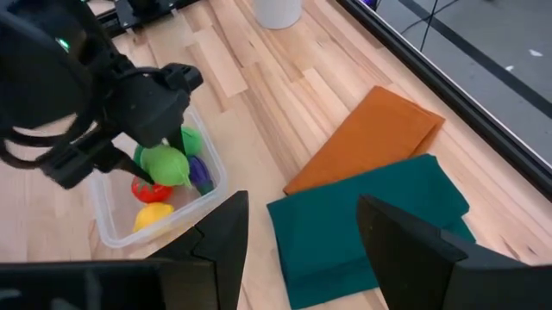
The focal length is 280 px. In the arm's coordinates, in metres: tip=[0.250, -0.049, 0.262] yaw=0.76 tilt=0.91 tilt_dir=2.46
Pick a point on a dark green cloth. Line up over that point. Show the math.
Dark green cloth: pixel (326, 270)
Where the gripper would land: (317, 285)
Offset right in the image ≈ 0.012 m
Offset up in the image ≈ 0.015 m
Image right, in the arm's axes = (cos(yaw), sin(yaw)) = (cos(0.76), sin(0.76)) = (0.725, 0.689)
Image up, in the arm's axes = (-sin(yaw), cos(yaw)) = (-0.689, 0.725)
Move = offset right · image right + offset up · image up = 0.012 · (0.725, 0.689) + 0.015 · (-0.689, 0.725) = (-0.002, 0.019) m
Goal = tip + move = (0.250, -0.049) + (-0.002, 0.019) = (0.248, -0.030) m
Length of the move = √((-0.002)² + 0.019²) = 0.019 m
Lined up already (within 0.02 m)? 0.019 < 0.02, so yes
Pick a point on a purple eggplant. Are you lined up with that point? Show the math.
Purple eggplant: pixel (200, 176)
Where the gripper would land: (317, 285)
Offset right in the image ≈ -0.152 m
Offset up in the image ≈ 0.139 m
Image right, in the arm's axes = (cos(yaw), sin(yaw)) = (cos(0.76), sin(0.76)) = (0.725, 0.689)
Image up, in the arm's axes = (-sin(yaw), cos(yaw)) = (-0.689, 0.725)
Move = offset right · image right + offset up · image up = -0.152 · (0.725, 0.689) + 0.139 · (-0.689, 0.725) = (-0.206, -0.004) m
Goal = tip + move = (0.250, -0.049) + (-0.206, -0.004) = (0.044, -0.053) m
Length of the move = √((-0.206)² + (-0.004)²) = 0.206 m
Lined up (within 0.02 m)? 0.206 ≥ 0.02, so no
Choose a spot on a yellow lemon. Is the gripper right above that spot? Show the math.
Yellow lemon: pixel (156, 211)
Where the gripper would land: (317, 285)
Offset right in the image ≈ -0.204 m
Offset up in the image ≈ 0.087 m
Image right, in the arm's axes = (cos(yaw), sin(yaw)) = (cos(0.76), sin(0.76)) = (0.725, 0.689)
Image up, in the arm's axes = (-sin(yaw), cos(yaw)) = (-0.689, 0.725)
Move = offset right · image right + offset up · image up = -0.204 · (0.725, 0.689) + 0.087 · (-0.689, 0.725) = (-0.208, -0.077) m
Goal = tip + move = (0.250, -0.049) + (-0.208, -0.077) = (0.042, -0.126) m
Length of the move = √((-0.208)² + (-0.077)²) = 0.222 m
Lined up (within 0.02 m)? 0.222 ≥ 0.02, so no
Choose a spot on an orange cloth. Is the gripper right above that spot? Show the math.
Orange cloth: pixel (385, 133)
Where the gripper would land: (317, 285)
Offset right in the image ≈ 0.114 m
Offset up in the image ≈ 0.202 m
Image right, in the arm's axes = (cos(yaw), sin(yaw)) = (cos(0.76), sin(0.76)) = (0.725, 0.689)
Image up, in the arm's axes = (-sin(yaw), cos(yaw)) = (-0.689, 0.725)
Move = offset right · image right + offset up · image up = 0.114 · (0.725, 0.689) + 0.202 · (-0.689, 0.725) = (-0.057, 0.225) m
Goal = tip + move = (0.250, -0.049) + (-0.057, 0.225) = (0.193, 0.176) m
Length of the move = √((-0.057)² + 0.225²) = 0.232 m
Lined up (within 0.02 m)? 0.232 ≥ 0.02, so no
